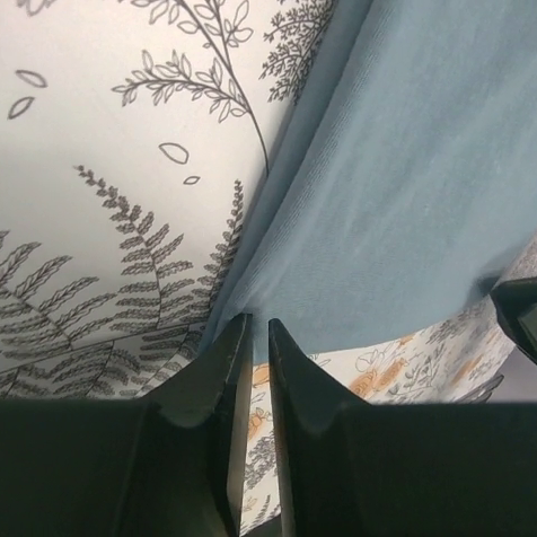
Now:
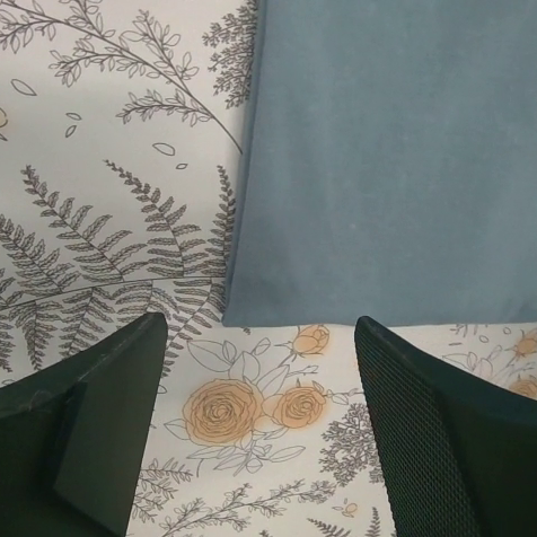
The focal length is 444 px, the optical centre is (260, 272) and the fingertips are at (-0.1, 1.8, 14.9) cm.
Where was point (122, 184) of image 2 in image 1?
[99, 207]
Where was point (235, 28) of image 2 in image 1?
out of view
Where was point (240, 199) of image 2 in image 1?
[259, 224]
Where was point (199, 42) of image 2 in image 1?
out of view
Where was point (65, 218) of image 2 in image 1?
out of view
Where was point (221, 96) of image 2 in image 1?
[268, 81]
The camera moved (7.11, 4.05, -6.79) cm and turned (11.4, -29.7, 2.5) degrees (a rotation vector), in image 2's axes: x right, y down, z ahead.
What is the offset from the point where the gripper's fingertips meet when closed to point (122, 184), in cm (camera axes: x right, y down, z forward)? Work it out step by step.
Same point in image 1: (99, 207)
Lens distortion: small
Without the rotation = (99, 207) rotated by (-11.4, 29.7, -2.5) degrees = (337, 300)
Shift in x = 337 - 122 = 215 px
Pixels from centre = 337 - 260 = 77 px
Depth = (focal length * move right - pixels from centre * move ahead) / shift = (444 * 7.11 - 77 * (-6.79)) / 215 = (3156.84 - (-522.83)) / 215 = 3679.67 / 215 = 17.1 cm
Right of the camera = (x - centre x) * depth / focal length = (122 - 260) * 17.1 / 444 = -5.3 cm
Down from the camera = (y - centre y) * depth / focal length = (184 - 272) * 17.1 / 444 = -3.4 cm
From the fingertips = (right, down, depth) - fingertips = (-5.3, -3.4, 17.1) - (-0.1, 1.8, 14.9) = (-5.2, -5.2, 2.2) cm
Between the fingers? no
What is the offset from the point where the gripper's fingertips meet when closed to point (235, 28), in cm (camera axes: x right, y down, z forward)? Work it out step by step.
Same point in image 1: out of view, so can't triangulate
Estimated depth ~ 16.2 cm
Right of the camera = (x - centre x) * depth / focal length = (235 - 260) * 16.2 / 444 = -0.9 cm
Down from the camera = (y - centre y) * depth / focal length = (28 - 272) * 16.2 / 444 = -8.9 cm
From the fingertips = (right, down, depth) - fingertips = (-0.9, -8.9, 16.2) - (-0.1, 1.8, 14.9) = (-0.8, -10.7, 1.3) cm
Between the fingers? no
